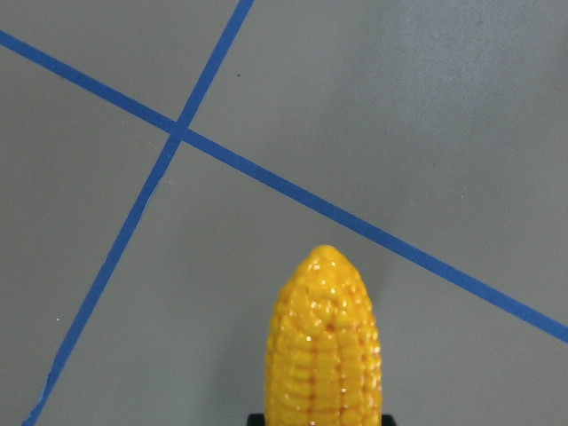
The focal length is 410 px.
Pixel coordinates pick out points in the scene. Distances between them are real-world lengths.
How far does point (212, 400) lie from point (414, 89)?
0.274 m

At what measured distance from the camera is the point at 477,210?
0.290m

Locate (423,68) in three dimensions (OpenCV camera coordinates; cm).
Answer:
(9.9, -10.2, 29.1)

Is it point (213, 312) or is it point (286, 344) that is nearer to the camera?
point (286, 344)

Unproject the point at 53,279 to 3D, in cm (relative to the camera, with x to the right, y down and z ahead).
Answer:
(-18.1, 5.3, 32.0)

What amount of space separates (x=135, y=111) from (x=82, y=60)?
58mm

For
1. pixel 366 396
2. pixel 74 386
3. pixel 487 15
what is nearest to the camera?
pixel 366 396

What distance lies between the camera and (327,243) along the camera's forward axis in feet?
0.984

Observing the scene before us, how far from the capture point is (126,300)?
1.034ft

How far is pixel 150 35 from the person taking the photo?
12.18 inches

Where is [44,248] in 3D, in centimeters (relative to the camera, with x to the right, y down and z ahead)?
(-18.8, 2.9, 32.0)

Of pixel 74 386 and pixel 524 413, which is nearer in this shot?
pixel 524 413

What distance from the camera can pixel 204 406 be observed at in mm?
311

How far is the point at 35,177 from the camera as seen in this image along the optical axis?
0.320m

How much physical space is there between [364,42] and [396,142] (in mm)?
76

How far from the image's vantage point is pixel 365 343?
169mm

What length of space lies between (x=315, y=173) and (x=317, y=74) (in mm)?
72

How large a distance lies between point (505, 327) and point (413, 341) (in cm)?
6.5

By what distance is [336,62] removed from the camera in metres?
0.297

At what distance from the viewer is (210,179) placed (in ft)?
1.008

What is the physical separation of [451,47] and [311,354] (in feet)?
0.784

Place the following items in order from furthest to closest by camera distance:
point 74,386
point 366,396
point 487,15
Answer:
1. point 74,386
2. point 487,15
3. point 366,396

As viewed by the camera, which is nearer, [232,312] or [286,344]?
[286,344]
